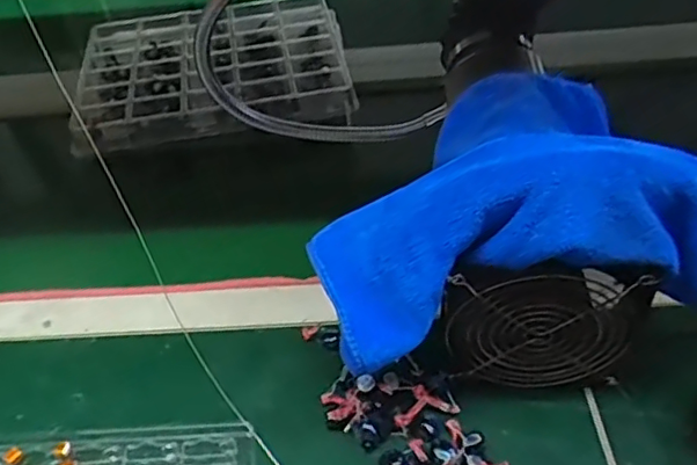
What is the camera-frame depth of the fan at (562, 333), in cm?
42.8
